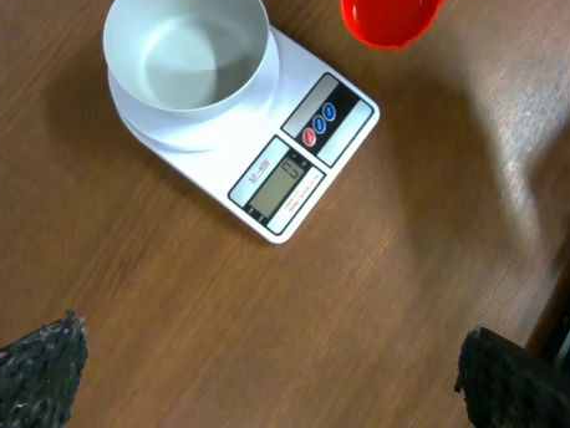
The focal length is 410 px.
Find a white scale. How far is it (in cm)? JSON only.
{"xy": [263, 154], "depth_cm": 33.8}
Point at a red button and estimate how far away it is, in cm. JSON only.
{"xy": [310, 137], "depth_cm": 34.5}
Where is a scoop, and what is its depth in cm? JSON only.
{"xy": [387, 6], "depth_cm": 24.8}
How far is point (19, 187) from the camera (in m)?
0.35
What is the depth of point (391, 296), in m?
0.34
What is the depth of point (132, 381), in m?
0.32
